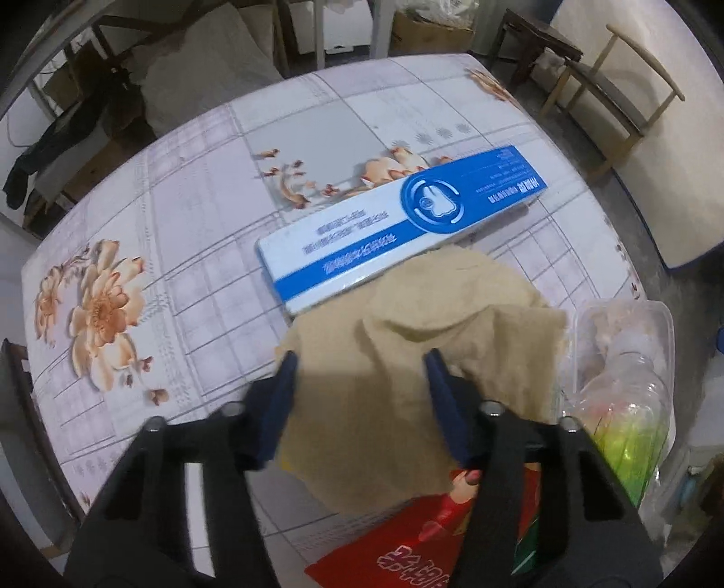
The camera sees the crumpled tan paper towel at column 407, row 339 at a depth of 12.0 centimeters.
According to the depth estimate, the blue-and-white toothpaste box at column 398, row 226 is 14.7 centimeters from the camera.
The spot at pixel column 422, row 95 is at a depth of 23.5 centimeters.
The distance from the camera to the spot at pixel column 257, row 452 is 6.2 centimeters.
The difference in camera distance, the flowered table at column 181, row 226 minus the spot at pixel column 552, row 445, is 12.2 centimeters.
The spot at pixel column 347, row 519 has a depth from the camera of 12.7 centimeters.
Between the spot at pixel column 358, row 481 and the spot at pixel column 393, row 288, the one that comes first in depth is the spot at pixel column 358, row 481.
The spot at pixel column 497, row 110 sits 23.8 centimeters from the camera.
